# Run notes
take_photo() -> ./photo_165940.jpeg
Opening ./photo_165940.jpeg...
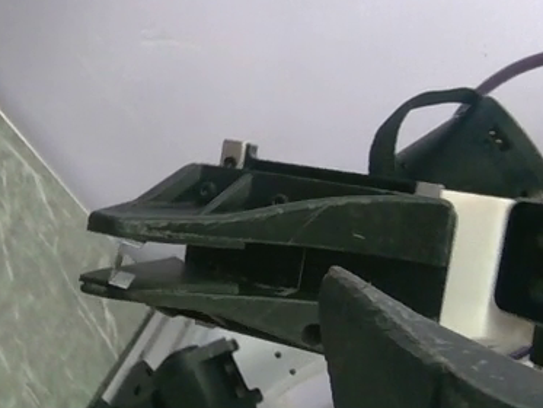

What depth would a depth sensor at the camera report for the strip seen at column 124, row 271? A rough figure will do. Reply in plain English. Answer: Somewhere near 19 cm.
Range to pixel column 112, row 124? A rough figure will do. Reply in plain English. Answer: About 79 cm.
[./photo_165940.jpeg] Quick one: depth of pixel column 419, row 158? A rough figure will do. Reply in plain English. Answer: That's 32 cm.
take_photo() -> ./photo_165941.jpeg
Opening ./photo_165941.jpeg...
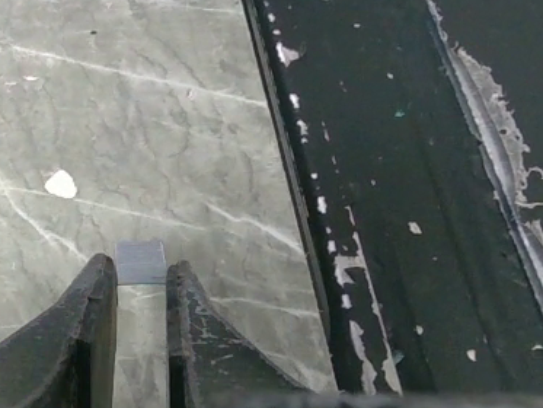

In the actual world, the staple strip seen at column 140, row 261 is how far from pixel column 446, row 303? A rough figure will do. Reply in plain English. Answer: ~9 cm
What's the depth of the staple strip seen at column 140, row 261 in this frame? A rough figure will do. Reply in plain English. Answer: Its depth is about 19 cm.
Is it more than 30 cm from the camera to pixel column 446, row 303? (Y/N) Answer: N
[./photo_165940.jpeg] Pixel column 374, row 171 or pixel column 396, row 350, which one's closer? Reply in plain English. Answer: Pretty sure it's pixel column 396, row 350.
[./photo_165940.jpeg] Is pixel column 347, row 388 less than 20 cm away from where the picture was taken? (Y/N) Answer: Y
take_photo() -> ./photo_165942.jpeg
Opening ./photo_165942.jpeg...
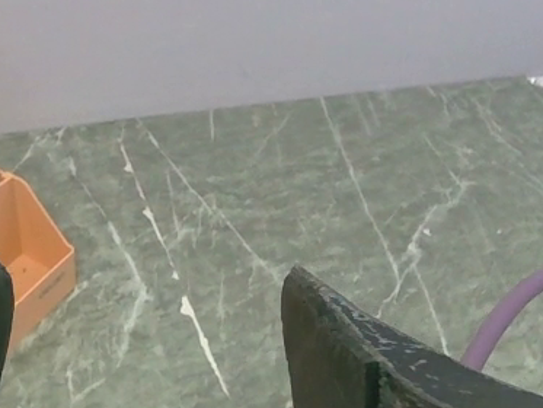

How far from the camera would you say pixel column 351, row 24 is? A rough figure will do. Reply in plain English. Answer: The camera is 77 cm from pixel column 351, row 24.
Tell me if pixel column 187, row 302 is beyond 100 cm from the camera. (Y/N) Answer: N
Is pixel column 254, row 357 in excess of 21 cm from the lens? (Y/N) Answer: Y
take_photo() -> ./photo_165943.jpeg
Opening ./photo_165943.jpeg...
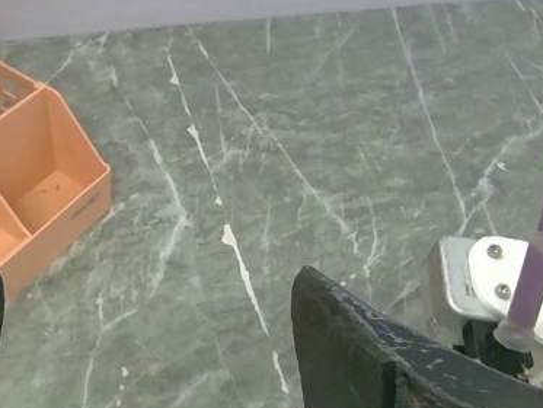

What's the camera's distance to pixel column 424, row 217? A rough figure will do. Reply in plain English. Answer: The camera is 54 cm from pixel column 424, row 217.
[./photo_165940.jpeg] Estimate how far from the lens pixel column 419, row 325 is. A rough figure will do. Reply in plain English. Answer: Depth: 11 cm.
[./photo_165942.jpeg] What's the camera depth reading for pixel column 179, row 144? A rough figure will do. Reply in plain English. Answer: It's roughly 69 cm from the lens.
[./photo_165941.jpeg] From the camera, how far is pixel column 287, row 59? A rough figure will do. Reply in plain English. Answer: Its depth is about 23 cm.
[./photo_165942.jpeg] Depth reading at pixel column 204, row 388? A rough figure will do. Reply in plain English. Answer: Maybe 47 cm.
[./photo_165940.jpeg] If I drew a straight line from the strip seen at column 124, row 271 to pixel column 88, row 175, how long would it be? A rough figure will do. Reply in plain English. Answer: I'd say 66 cm.
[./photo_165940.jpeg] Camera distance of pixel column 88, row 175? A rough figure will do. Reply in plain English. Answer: The depth is 82 cm.
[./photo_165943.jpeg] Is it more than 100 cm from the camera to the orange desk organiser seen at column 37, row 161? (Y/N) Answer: N
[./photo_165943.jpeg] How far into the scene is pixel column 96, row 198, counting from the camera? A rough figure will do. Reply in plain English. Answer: Maybe 46 cm.
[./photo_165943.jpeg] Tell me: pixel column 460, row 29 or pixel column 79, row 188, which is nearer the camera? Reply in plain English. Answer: Should be pixel column 79, row 188.
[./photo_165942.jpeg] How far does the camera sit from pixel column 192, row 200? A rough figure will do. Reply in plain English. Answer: The camera is 63 cm from pixel column 192, row 200.
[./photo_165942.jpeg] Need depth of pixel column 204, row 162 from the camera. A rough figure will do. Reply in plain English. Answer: Pixel column 204, row 162 sits about 68 cm away.
